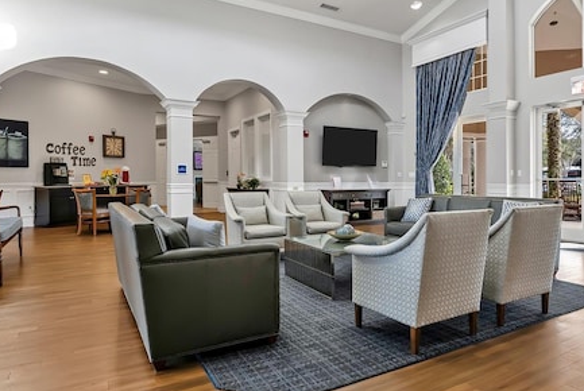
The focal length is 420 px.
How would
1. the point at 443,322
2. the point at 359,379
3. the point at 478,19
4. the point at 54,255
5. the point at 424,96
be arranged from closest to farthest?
1. the point at 359,379
2. the point at 443,322
3. the point at 54,255
4. the point at 478,19
5. the point at 424,96

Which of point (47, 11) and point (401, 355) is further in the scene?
point (47, 11)

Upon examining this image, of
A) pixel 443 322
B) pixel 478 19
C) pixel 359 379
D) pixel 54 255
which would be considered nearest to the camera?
pixel 359 379

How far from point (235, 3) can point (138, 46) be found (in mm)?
1968

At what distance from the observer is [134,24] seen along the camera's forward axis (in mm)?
7091

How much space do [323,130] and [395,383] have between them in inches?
302

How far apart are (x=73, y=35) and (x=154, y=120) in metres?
4.44

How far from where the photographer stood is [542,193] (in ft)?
21.7

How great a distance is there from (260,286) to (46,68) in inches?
354

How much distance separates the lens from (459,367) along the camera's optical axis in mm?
2367

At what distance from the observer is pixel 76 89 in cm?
1003

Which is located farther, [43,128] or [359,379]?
[43,128]

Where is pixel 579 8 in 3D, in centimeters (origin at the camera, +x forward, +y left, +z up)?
(598, -444, 289)

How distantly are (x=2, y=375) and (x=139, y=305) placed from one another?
79 cm

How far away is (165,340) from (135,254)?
0.51 meters

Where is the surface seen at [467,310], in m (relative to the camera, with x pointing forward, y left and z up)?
(2.71, -1.16, -0.76)

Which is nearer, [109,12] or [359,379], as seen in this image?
[359,379]

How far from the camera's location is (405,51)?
960cm

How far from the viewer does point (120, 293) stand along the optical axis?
4120 millimetres

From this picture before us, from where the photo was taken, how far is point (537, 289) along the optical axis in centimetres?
309

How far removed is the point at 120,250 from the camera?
3.52 m

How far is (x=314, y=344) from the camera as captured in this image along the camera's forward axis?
2.75 meters

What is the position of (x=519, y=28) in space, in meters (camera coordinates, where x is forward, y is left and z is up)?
(6.69, -3.88, 2.83)
